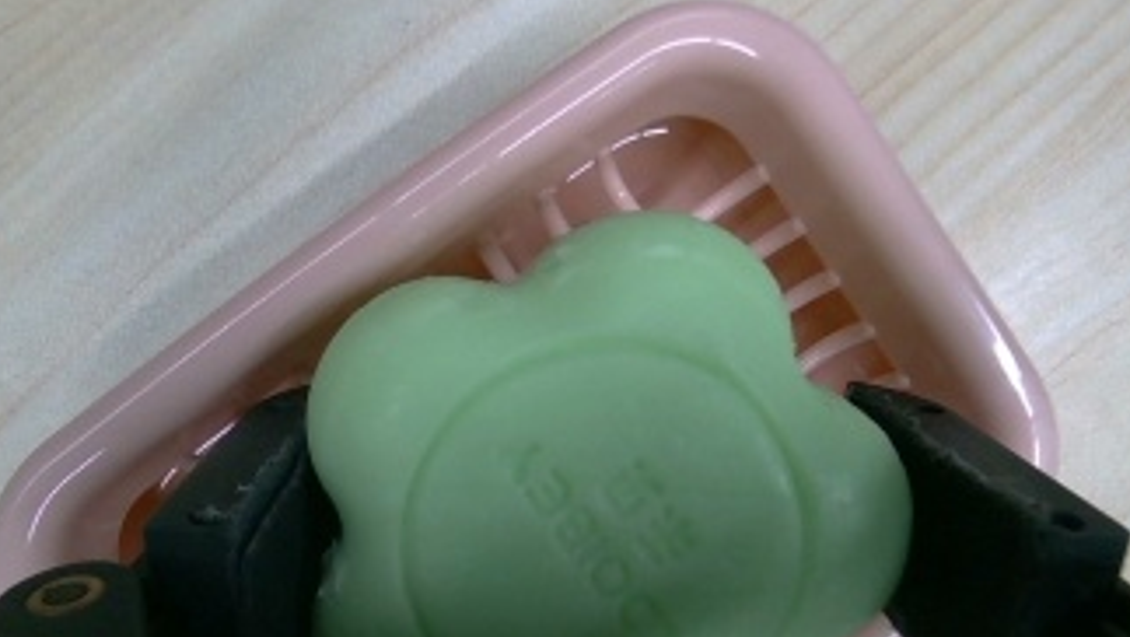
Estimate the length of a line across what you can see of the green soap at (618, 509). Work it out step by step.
Real size ≈ 5.6 cm
Edges: (344, 518), (907, 501)
Size in pixels = √((907 - 344)² + (518 - 501)²) = 563 px
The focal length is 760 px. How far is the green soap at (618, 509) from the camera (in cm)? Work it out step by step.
Distance = focal length · real size / size in pixels = 760 · 5.6 / 563 = 7.6 cm
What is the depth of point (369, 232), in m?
0.09
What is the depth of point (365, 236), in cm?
9.3
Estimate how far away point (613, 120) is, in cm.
10.2
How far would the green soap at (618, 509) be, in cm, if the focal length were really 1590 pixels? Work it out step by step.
Distance = focal length · real size / size in pixels = 1590 · 5.6 / 563 = 15.8 cm
